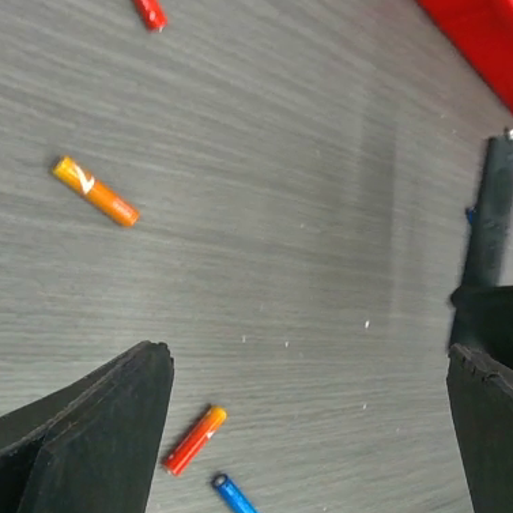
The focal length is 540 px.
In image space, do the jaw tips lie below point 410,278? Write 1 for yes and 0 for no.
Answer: 1
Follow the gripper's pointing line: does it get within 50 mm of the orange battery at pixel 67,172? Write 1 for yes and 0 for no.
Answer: 0
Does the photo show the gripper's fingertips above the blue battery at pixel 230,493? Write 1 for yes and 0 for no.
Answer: 1
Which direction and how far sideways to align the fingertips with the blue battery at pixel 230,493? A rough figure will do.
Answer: 48 mm to the left
